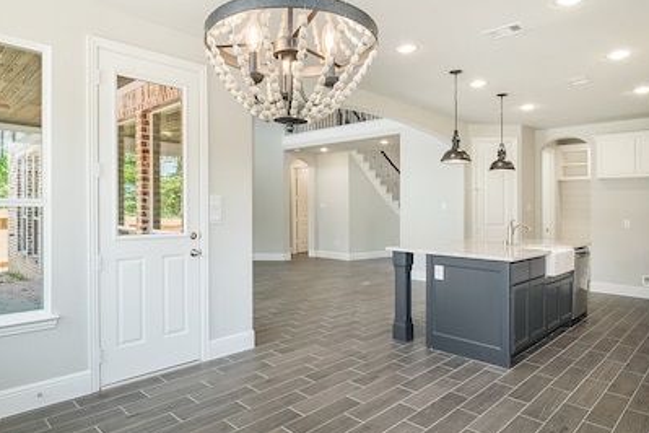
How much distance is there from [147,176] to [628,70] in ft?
15.6

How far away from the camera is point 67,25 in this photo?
287 centimetres

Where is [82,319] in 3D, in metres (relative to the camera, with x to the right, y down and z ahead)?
(-1.69, 0.72, 2.99)

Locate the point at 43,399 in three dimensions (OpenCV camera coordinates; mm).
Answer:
(-1847, 1193, 2813)

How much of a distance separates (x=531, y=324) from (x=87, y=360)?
363cm

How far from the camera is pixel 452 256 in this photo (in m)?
3.86

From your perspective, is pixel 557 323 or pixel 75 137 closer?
pixel 75 137

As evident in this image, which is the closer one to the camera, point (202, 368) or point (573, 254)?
point (202, 368)

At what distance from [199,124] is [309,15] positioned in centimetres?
240

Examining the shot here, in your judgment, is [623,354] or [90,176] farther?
[623,354]

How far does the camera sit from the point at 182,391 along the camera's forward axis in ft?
10.2

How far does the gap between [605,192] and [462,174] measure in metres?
2.10

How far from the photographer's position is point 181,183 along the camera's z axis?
3554 mm

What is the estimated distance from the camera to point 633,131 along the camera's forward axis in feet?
22.1

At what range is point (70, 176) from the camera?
2900mm

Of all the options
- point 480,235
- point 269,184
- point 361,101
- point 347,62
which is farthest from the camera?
point 269,184

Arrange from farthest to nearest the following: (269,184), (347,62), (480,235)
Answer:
(269,184)
(480,235)
(347,62)

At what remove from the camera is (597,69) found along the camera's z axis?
4487 mm

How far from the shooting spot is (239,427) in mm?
2626

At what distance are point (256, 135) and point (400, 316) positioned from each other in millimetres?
6927

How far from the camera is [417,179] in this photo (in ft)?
26.0

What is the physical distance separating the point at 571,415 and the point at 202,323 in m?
2.73

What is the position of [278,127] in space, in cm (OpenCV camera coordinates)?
(-109, -209, 1011)
